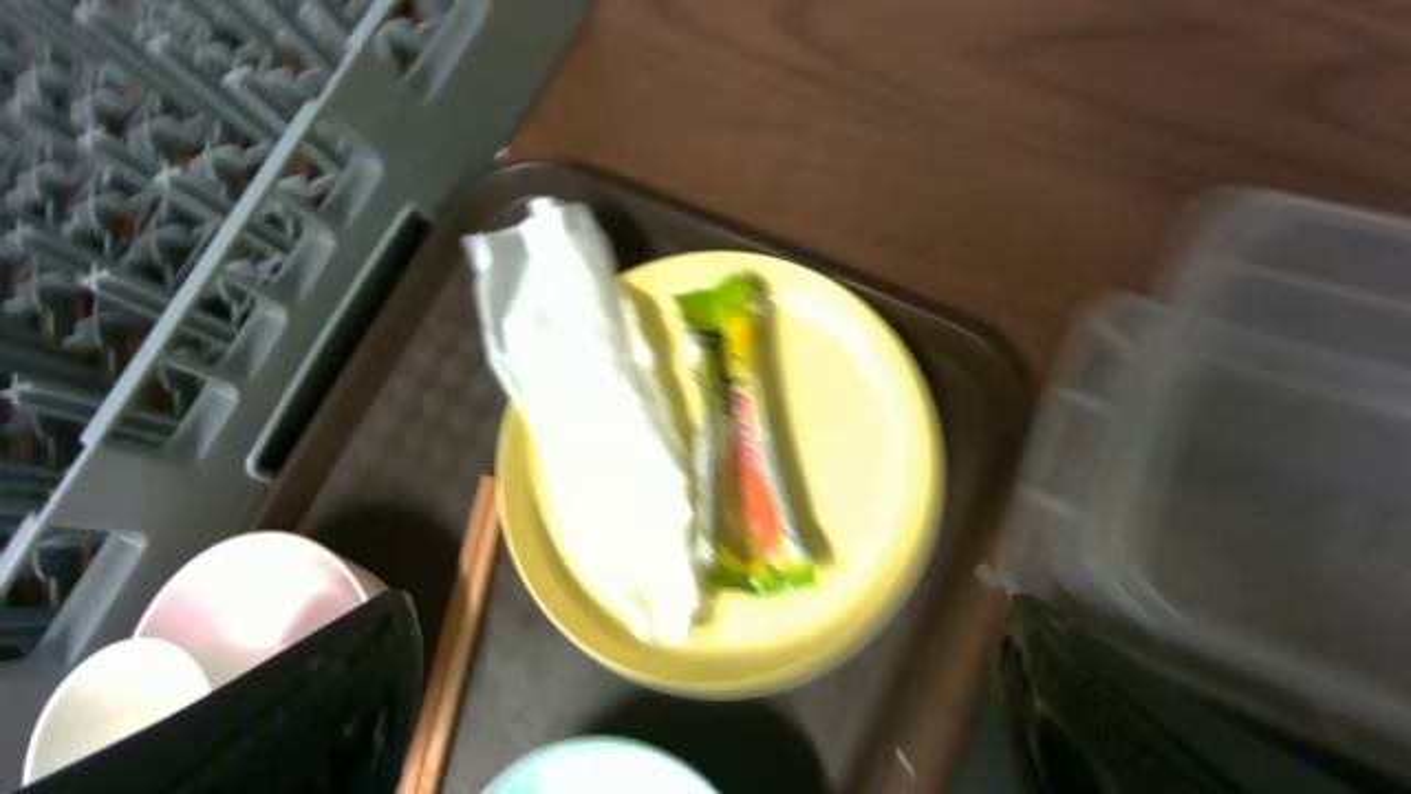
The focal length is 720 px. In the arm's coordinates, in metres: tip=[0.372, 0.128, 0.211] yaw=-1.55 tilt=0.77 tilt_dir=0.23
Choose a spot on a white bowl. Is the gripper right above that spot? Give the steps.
White bowl: pixel (139, 680)
Going straight down, the gripper lands at: (798, 640)
Gap right in the image ≈ -0.224 m
Gap up in the image ≈ -0.015 m
Image right, in the arm's axes = (cos(yaw), sin(yaw)) = (cos(-1.55), sin(-1.55)) = (0.021, -1.000)
Image up, in the arm's axes = (-sin(yaw), cos(yaw)) = (1.000, 0.021)
Move = gap right × image right + gap up × image up = -0.224 × (0.021, -1.000) + (-0.015) × (1.000, 0.021) = (-0.020, 0.224) m
Target = tip + move = (0.372, 0.128) + (-0.020, 0.224) = (0.352, 0.352) m
Distance to move = √((-0.020)² + 0.224²) = 0.225 m
Lined up (within 0.02 m)? 0.225 ≥ 0.02, so no
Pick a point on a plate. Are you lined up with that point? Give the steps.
Plate: pixel (860, 437)
Going straight down, the gripper lands at: (798, 640)
Gap right in the image ≈ 0.030 m
Gap up in the image ≈ 0.082 m
Image right, in the arm's axes = (cos(yaw), sin(yaw)) = (cos(-1.55), sin(-1.55)) = (0.021, -1.000)
Image up, in the arm's axes = (-sin(yaw), cos(yaw)) = (1.000, 0.021)
Move = gap right × image right + gap up × image up = 0.030 × (0.021, -1.000) + 0.082 × (1.000, 0.021) = (0.083, -0.028) m
Target = tip + move = (0.372, 0.128) + (0.083, -0.028) = (0.455, 0.100) m
Distance to move = √(0.083² + (-0.028)²) = 0.088 m
Lined up (within 0.02 m)? 0.088 ≥ 0.02, so no
